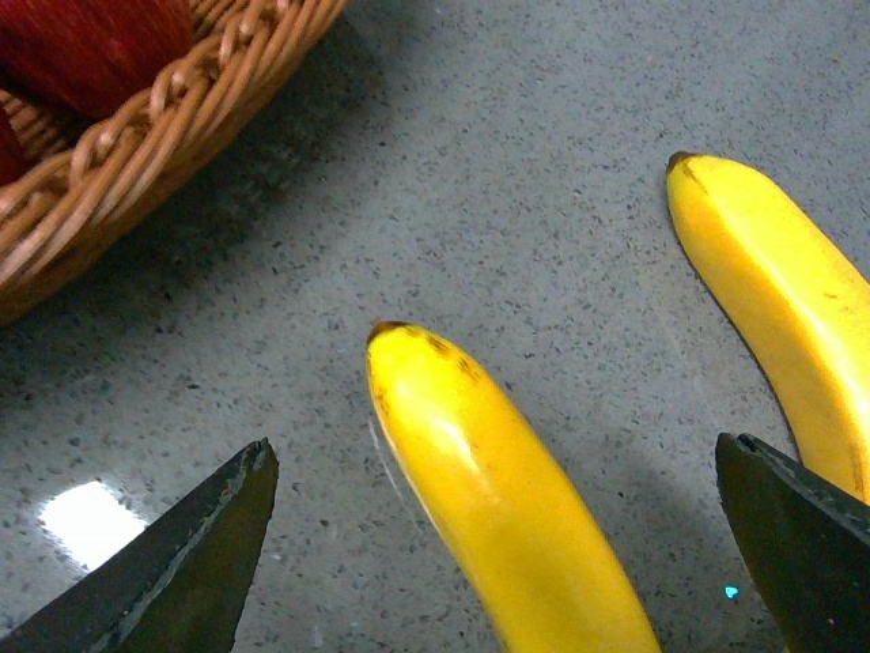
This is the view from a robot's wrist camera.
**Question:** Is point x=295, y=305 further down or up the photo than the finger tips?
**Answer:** Up.

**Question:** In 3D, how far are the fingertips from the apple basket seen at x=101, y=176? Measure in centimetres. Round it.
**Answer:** Approx. 11cm.

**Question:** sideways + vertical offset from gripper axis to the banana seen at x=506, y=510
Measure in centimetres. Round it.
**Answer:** Right 1cm, down 4cm.

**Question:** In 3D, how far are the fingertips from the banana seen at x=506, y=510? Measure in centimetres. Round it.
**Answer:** Approx. 4cm.

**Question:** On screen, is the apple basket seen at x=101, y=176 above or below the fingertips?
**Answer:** Above.

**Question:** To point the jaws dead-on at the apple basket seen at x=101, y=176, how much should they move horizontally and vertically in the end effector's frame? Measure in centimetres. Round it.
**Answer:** Left 9cm, up 4cm.

